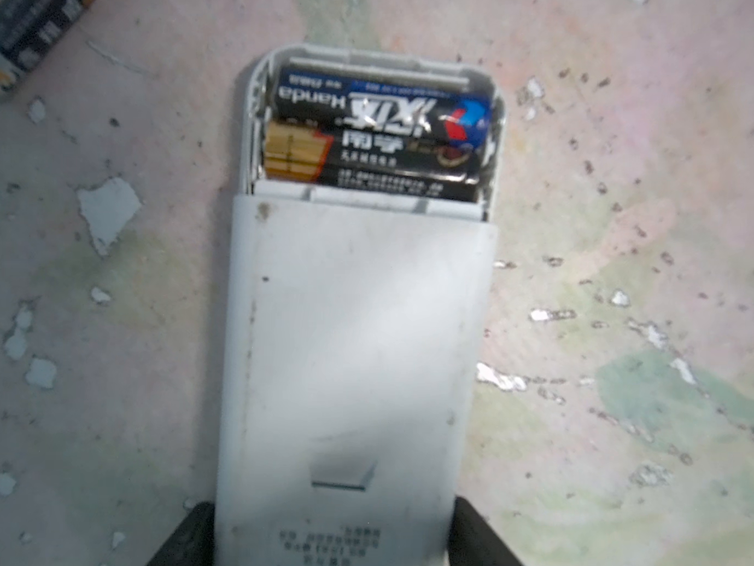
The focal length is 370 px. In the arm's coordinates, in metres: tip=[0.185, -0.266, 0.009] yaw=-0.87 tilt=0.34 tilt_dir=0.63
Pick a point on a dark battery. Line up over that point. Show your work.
Dark battery: pixel (425, 113)
Spot straight below the gripper: (325, 516)
Offset right in the image ≈ 0.019 m
Offset up in the image ≈ 0.087 m
Image right, in the arm's axes = (cos(yaw), sin(yaw)) = (cos(-0.87), sin(-0.87)) = (0.645, -0.764)
Image up, in the arm's axes = (-sin(yaw), cos(yaw)) = (0.764, 0.645)
Move = offset right * image right + offset up * image up = 0.019 * (0.645, -0.764) + 0.087 * (0.764, 0.645) = (0.079, 0.042) m
Target = tip + move = (0.185, -0.266) + (0.079, 0.042) = (0.264, -0.224) m
Length of the move = sqrt(0.079^2 + 0.042^2) = 0.089 m
Lined up before the move (within 0.02 m)? 0.089 >= 0.02, so no
